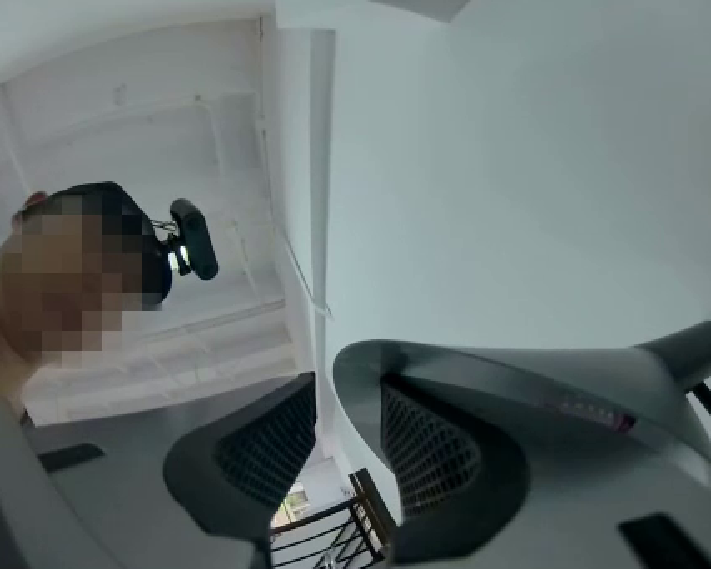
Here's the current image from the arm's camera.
**How far from the camera would you say point (278, 230) is (feet)? Return JSON.**
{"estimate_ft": 5.9}

**Can you tell me whether point (340, 160) or point (132, 142) is closer to the camera? Return JSON.**
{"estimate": "point (340, 160)"}

**Need the farther of point (272, 255) and point (258, 82) from the camera. Return JSON.**
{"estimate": "point (272, 255)"}

**distance from camera to point (185, 300) (feet)? Return JSON.**
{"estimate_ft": 7.5}

**What is the direct line distance between point (340, 160) and point (278, 230) (feet)? Return JSON.**
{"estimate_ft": 4.0}

**Checking: how far is point (258, 82) from point (272, 255) (feet)? Return JSON.**
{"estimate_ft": 4.9}

**What's the depth to point (190, 361) (feet)? Return JSON.**
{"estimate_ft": 9.9}

